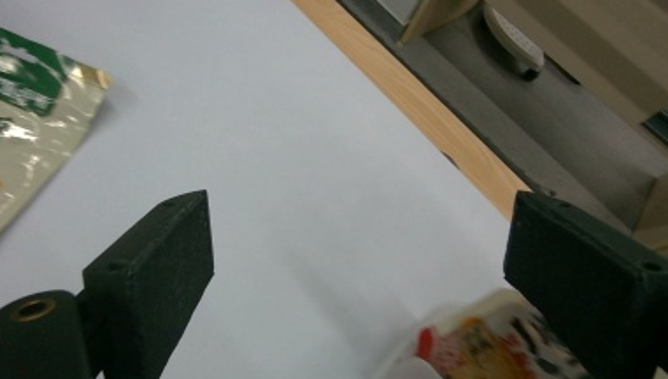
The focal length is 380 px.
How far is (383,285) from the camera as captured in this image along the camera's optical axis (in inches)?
11.86

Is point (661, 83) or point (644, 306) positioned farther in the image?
point (661, 83)

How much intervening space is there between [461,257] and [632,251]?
0.28 m

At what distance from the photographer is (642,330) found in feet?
0.21

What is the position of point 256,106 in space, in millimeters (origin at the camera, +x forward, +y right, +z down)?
(348, -71, -77)

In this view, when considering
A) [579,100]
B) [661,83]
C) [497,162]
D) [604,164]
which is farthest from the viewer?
[579,100]

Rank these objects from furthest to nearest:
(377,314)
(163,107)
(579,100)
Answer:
(579,100), (163,107), (377,314)

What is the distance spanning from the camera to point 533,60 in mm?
1649

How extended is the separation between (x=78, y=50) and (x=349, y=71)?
255mm

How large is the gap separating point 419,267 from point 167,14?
33.8 centimetres

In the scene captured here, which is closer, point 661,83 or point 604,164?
point 661,83

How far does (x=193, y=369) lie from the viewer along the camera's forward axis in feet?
0.76

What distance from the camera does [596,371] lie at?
0.07 m

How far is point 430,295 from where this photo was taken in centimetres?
31.1

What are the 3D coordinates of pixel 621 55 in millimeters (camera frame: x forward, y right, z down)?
(1100, 829, -387)

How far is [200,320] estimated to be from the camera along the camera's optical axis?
0.24 m

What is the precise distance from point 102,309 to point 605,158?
6.429ft

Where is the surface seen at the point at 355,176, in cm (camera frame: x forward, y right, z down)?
(34.5, 1.9, -1.2)

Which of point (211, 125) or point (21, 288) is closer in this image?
point (21, 288)

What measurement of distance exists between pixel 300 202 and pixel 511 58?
5.870 ft

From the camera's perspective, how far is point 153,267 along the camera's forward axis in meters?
0.07

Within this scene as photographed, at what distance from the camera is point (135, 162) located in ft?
0.93

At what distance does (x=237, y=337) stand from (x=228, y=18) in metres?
0.32
